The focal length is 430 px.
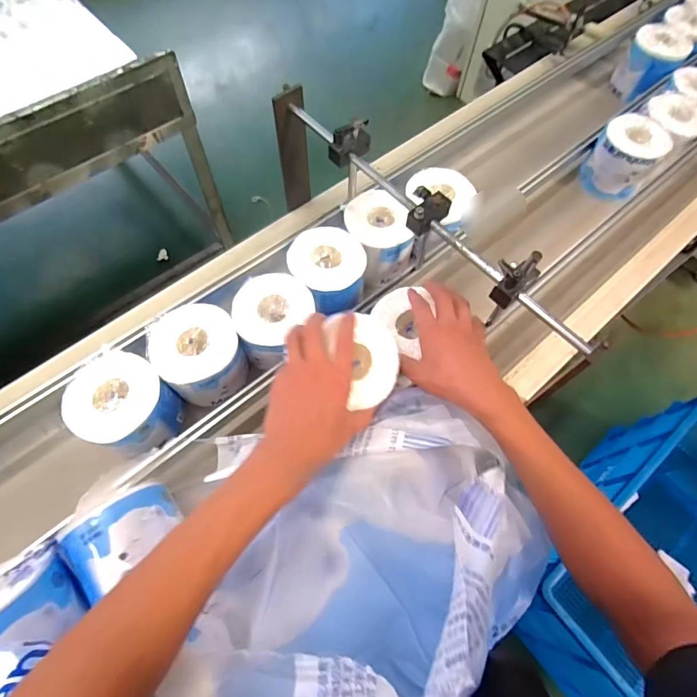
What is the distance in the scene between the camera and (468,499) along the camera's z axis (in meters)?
0.420

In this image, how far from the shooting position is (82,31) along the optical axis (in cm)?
131.5

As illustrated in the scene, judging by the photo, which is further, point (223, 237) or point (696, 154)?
point (223, 237)

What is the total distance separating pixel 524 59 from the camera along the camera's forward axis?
3.689 ft

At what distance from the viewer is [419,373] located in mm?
497

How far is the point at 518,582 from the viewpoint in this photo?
438 mm

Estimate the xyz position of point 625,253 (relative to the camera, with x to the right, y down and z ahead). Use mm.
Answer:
(516, -176, 800)

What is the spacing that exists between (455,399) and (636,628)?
243 mm

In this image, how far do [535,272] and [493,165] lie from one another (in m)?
0.520

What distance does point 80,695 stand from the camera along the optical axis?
233 mm

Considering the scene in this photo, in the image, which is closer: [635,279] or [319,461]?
[319,461]

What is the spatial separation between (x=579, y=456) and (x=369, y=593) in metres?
1.411

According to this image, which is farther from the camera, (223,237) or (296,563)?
(223,237)

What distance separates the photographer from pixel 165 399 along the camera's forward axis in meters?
0.561

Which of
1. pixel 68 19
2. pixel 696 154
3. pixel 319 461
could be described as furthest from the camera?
pixel 68 19

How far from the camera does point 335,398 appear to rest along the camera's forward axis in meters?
0.432

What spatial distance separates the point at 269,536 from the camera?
0.455 metres

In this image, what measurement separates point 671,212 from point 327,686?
996 millimetres

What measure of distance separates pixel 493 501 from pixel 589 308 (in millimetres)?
470

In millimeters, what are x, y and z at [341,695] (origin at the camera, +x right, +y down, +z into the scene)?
(-5, 230, 284)

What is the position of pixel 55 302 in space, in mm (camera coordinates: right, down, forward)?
(-1395, -219, 2045)

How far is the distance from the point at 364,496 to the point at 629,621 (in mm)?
251

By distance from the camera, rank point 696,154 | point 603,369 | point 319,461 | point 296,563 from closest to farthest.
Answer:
1. point 319,461
2. point 296,563
3. point 696,154
4. point 603,369
